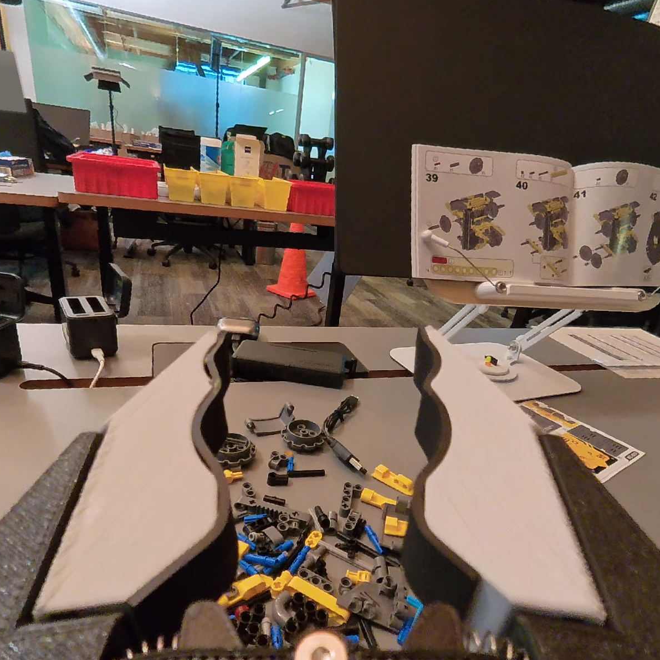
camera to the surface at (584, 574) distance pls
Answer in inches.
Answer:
2.4 in
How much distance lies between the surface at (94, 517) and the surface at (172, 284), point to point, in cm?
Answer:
347.6 cm
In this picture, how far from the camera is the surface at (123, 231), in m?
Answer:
1.573 m
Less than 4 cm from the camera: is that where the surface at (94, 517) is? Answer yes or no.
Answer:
no
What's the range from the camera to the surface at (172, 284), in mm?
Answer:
3343 mm
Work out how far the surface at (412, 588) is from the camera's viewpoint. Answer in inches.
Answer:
2.9 in
